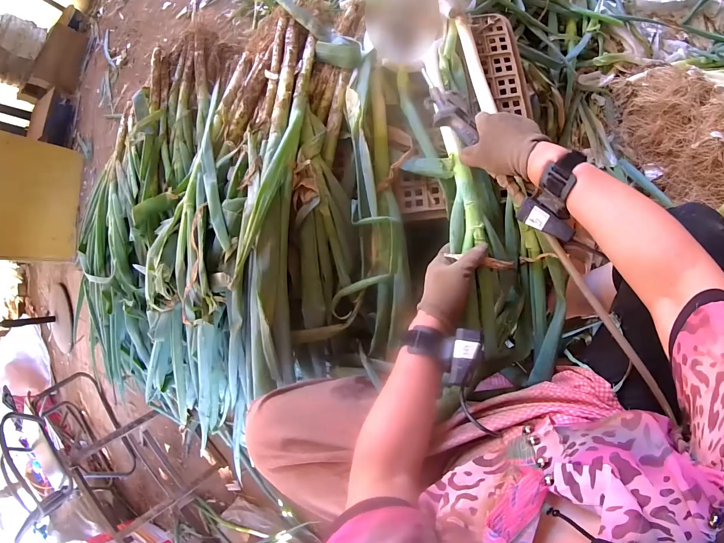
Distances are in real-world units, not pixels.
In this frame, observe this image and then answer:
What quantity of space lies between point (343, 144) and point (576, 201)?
45.9 centimetres

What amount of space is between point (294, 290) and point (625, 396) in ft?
1.728

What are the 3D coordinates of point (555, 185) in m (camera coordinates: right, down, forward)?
(0.194, -0.087, 0.311)

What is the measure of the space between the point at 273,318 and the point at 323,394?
0.465ft

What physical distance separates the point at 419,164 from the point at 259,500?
1232mm

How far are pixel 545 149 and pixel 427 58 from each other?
0.348 m

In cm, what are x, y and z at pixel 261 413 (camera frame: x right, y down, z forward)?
(-13.8, 18.9, 43.4)

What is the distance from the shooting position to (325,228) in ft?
1.917

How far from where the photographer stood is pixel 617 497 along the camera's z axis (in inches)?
5.69

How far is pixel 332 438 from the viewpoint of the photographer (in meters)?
0.408

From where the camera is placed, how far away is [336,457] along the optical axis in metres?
0.389

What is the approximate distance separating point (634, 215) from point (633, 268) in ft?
0.172

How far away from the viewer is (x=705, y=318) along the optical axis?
0.168 metres

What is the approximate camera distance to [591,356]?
0.425m

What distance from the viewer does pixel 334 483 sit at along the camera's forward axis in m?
0.394

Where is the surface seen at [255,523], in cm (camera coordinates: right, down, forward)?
(-44.6, 96.6, 106.8)

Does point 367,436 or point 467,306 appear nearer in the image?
point 367,436

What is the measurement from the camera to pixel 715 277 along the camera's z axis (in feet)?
0.595

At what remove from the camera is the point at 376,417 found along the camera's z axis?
1.205 ft
